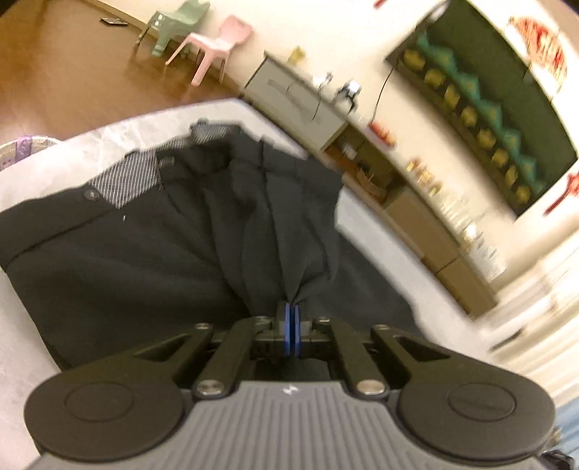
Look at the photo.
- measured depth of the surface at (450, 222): 1.52 m
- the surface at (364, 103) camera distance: 1.50 m
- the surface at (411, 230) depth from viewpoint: 1.47 m
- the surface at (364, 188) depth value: 1.48 m
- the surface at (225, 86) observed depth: 1.70 m
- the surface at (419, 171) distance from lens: 1.58 m
